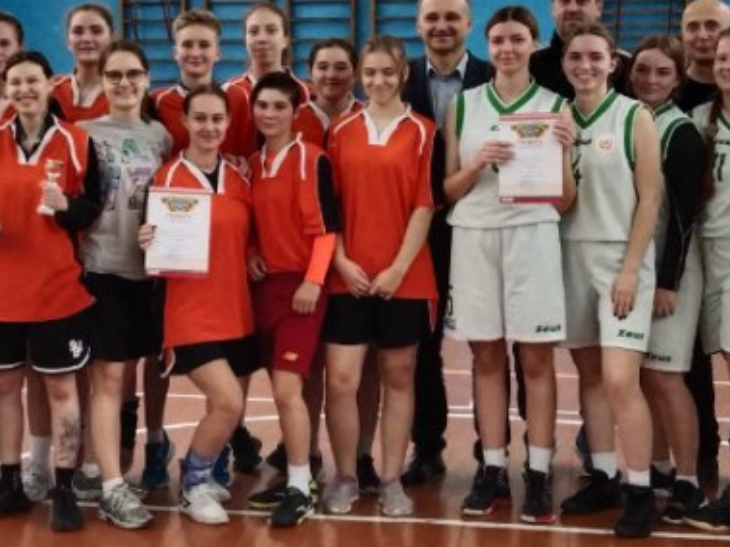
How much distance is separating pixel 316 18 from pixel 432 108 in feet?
39.5

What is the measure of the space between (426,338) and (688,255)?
1.01m

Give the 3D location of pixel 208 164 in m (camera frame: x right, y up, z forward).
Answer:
(-0.53, 0.37, 4.99)

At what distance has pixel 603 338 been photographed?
16.9ft

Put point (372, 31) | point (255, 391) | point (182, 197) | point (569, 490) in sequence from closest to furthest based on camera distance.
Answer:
point (182, 197)
point (569, 490)
point (255, 391)
point (372, 31)

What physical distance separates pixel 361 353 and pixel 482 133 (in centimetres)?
87

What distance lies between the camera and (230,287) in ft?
16.5

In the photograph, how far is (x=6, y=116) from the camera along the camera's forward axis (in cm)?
515

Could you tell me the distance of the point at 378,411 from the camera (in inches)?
228

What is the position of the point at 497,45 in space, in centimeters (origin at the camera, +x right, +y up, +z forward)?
(44, 76, 499)

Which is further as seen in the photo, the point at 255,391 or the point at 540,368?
the point at 255,391

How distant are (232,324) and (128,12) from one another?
13300mm

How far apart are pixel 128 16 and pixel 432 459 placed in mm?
12811

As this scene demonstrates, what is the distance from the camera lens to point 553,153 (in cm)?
494

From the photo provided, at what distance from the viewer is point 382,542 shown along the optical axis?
5022mm

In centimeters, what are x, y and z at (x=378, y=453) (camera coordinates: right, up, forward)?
(4, -67, 559)

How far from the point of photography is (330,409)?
5.23 m

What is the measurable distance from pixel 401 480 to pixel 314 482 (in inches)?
13.8

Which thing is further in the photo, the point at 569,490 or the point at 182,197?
the point at 569,490

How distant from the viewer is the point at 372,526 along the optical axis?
17.0ft

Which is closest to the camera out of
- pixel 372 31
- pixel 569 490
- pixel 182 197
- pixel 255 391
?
pixel 182 197

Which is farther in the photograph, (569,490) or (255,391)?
(255,391)

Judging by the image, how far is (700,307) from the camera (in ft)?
17.4
